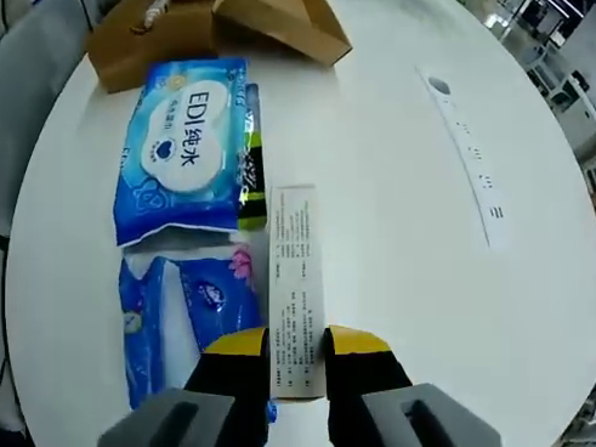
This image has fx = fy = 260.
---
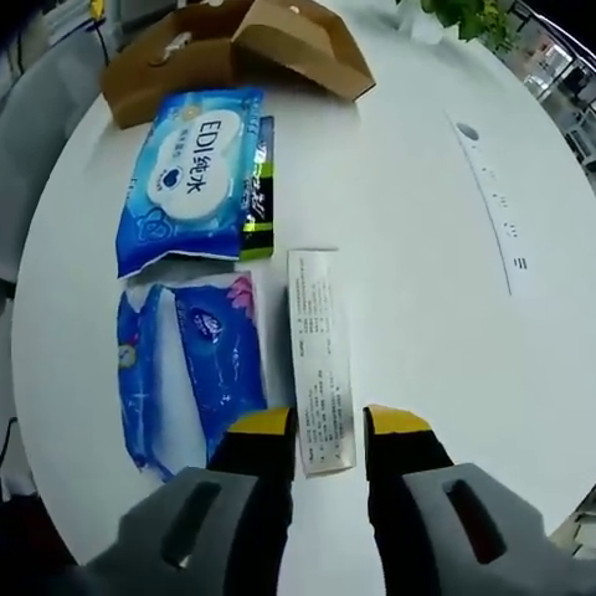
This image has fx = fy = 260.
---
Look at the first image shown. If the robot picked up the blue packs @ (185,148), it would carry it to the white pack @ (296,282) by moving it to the right in the frame.
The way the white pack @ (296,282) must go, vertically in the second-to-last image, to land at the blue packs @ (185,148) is up.
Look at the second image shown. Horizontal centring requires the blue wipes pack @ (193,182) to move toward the right.
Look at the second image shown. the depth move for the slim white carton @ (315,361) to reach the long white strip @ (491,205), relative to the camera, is farther
